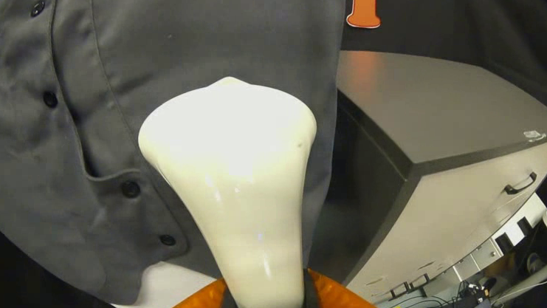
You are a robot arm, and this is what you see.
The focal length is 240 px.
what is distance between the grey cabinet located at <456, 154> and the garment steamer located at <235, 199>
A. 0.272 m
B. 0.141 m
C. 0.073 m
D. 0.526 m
B
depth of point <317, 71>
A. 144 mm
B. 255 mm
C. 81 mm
A
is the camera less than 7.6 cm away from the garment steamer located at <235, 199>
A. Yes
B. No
B
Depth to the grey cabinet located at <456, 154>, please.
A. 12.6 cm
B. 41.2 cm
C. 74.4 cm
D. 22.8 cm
A
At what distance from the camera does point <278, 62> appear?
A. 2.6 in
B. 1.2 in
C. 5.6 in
C
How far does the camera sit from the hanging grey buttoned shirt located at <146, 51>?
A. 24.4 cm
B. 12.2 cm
B
